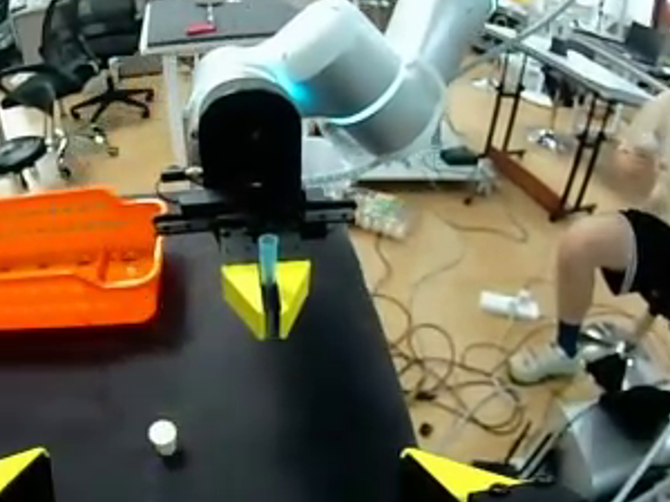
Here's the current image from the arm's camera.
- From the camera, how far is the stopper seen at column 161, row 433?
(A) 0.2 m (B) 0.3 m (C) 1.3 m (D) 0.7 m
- (B)
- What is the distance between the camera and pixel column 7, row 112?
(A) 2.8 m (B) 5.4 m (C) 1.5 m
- (A)
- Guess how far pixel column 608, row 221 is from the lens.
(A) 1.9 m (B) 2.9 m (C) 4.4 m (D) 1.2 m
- (D)
